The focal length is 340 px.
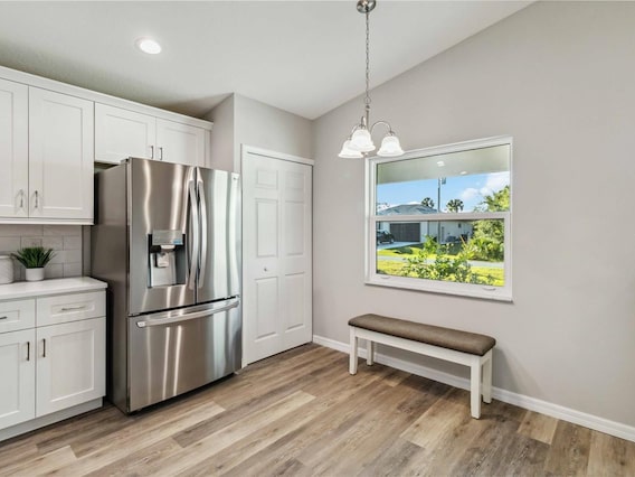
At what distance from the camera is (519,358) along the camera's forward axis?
261 centimetres

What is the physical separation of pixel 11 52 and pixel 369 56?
2.64m

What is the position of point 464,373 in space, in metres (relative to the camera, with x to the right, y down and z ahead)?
(1.25, 1.14, 2.87)

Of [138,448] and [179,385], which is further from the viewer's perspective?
[179,385]

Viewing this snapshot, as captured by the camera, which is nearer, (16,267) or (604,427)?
(604,427)

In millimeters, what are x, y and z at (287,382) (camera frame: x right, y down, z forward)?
(-260, 1269, 3007)

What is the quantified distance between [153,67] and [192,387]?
101 inches

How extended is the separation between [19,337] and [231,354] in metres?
1.46

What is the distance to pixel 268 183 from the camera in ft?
11.6

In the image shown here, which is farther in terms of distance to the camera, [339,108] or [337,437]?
[339,108]

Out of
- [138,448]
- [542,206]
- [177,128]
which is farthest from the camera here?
[177,128]

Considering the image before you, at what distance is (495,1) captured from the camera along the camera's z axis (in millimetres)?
2487

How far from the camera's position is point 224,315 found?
9.64ft

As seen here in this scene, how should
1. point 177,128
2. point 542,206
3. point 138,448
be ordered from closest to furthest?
point 138,448, point 542,206, point 177,128

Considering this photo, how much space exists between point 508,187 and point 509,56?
1.01m

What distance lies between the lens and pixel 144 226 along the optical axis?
2.45 m

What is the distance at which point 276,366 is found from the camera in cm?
334

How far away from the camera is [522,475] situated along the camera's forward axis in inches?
73.7

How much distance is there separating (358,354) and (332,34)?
2.91 m

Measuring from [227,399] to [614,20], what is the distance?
3829 mm

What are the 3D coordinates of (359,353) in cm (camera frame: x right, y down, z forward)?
(45, 122, 361)

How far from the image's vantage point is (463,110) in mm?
2872

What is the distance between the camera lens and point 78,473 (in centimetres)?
187
